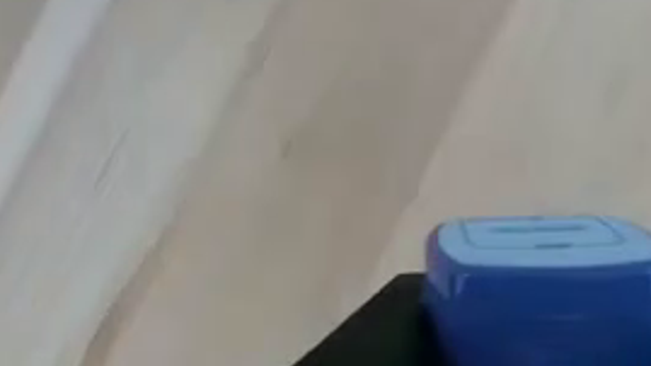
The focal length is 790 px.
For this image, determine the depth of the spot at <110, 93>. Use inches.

7.5 inches.

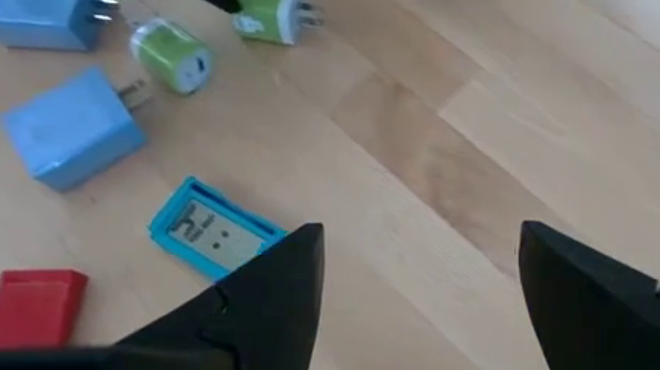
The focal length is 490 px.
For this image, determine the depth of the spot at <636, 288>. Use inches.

2.7 inches.

